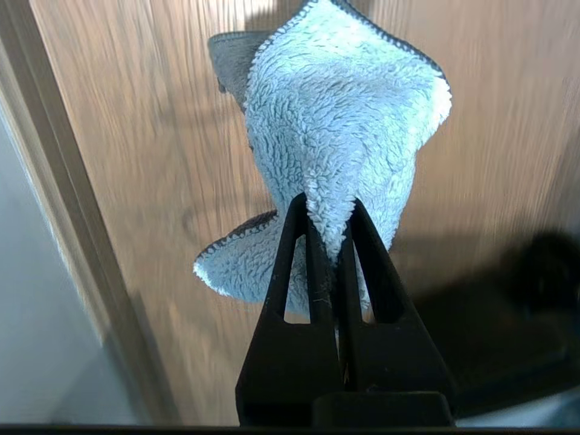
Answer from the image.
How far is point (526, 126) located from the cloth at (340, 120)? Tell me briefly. I'd say 17.0 inches.
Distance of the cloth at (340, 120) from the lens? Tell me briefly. That's 5.0 inches.
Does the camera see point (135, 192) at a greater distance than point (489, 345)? yes
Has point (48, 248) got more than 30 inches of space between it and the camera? no
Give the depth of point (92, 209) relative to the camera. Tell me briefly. It's about 20.0 inches away.
